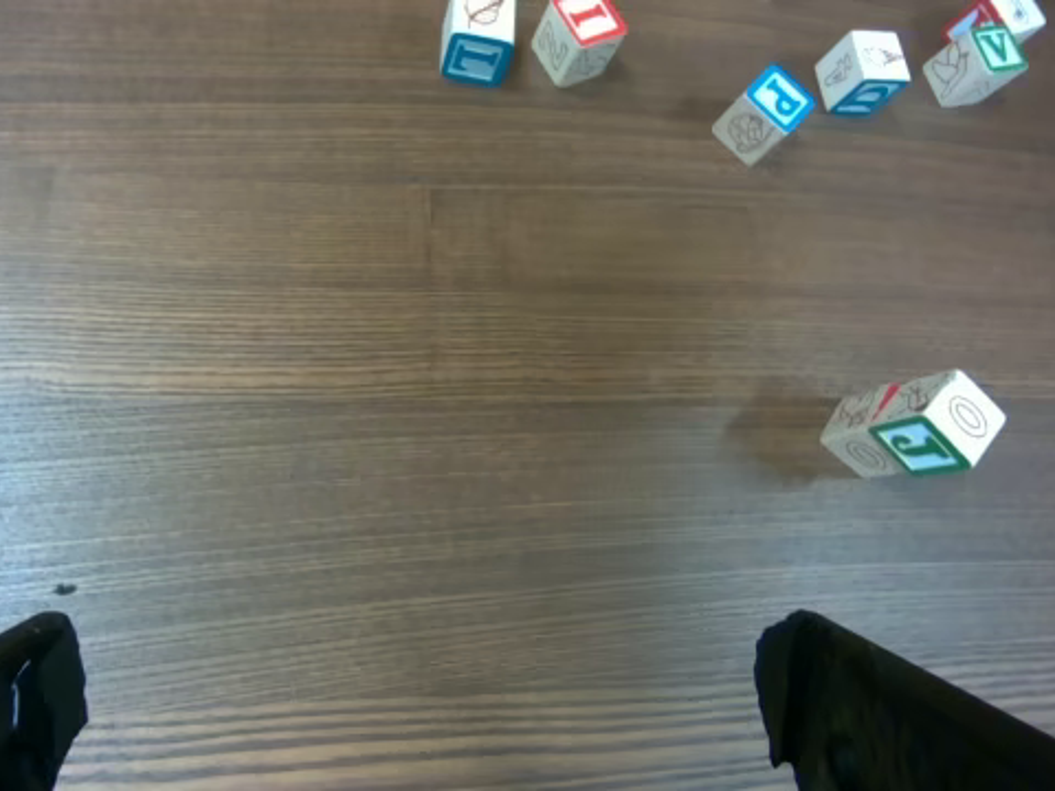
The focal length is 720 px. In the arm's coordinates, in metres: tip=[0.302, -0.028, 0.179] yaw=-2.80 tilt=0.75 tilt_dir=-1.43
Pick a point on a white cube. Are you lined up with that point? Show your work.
White cube: at (579, 36)
Spot straight below the gripper: (339, 617)
Offset right in the picture ≈ 0.100 m
Offset up in the picture ≈ 0.266 m
Picture right, in the arm's axes = (cos(yaw), sin(yaw)) = (cos(-2.80), sin(-2.80)) = (-0.942, -0.335)
Picture up, in the arm's axes = (-sin(yaw), cos(yaw)) = (0.335, -0.942)
Move = offset right * picture right + offset up * picture up = 0.100 * (-0.942, -0.335) + 0.266 * (0.335, -0.942) = (-0.005, -0.284) m
Target = tip + move = (0.302, -0.028) + (-0.005, -0.284) = (0.297, -0.312) m
Distance to move = sqrt((-0.005)^2 + (-0.284)^2) = 0.284 m
Lined up (within 0.02 m)? 0.284 >= 0.02, so no
